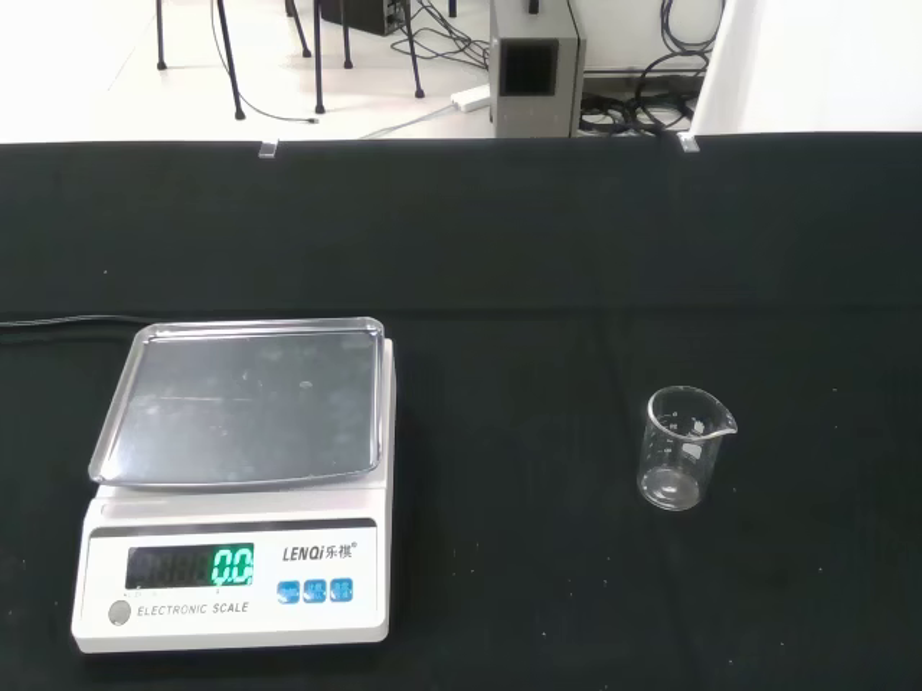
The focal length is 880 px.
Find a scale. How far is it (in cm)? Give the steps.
Pixel: (238, 518)
Endpoints: (98, 489), (392, 480)
Size in pixels = √((392 - 98)² + (489 - 480)²) = 294 px
True size ≈ 18.8 cm
Depth = focal length · true size / size in pixels = 880 · 18.8 / 294 = 56.3 cm
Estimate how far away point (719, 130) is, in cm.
165.4
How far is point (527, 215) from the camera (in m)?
0.937
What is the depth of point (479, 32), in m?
3.398
